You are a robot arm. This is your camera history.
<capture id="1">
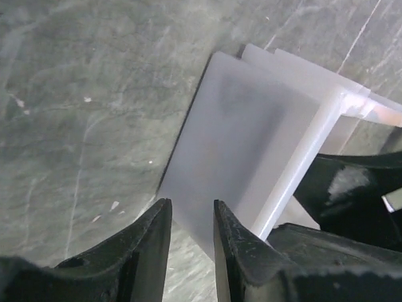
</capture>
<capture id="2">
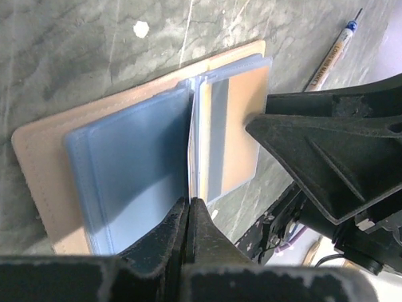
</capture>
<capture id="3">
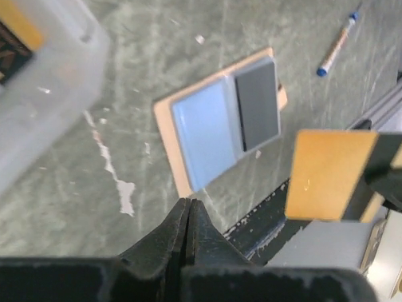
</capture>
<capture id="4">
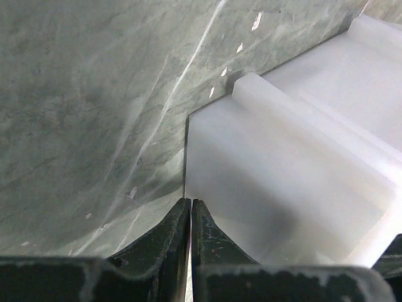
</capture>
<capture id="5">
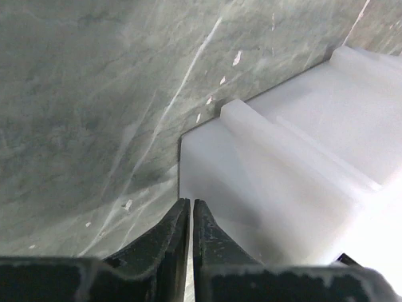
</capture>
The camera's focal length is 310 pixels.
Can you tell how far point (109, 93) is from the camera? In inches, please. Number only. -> 4.0
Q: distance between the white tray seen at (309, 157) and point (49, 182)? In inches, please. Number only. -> 3.7
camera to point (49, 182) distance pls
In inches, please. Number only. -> 4.2
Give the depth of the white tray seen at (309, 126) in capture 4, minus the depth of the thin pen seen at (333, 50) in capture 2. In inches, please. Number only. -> -7.9
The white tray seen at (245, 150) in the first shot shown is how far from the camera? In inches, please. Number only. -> 5.9
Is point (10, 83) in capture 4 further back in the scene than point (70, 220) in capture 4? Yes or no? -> No.
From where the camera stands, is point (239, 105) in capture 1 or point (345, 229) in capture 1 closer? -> point (239, 105) in capture 1
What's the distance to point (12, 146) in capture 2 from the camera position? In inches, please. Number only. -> 4.1
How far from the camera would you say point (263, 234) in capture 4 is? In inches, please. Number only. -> 4.9
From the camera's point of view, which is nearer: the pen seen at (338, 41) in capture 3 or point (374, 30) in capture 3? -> pen seen at (338, 41) in capture 3
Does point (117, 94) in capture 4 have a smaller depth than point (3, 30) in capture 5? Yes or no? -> No.
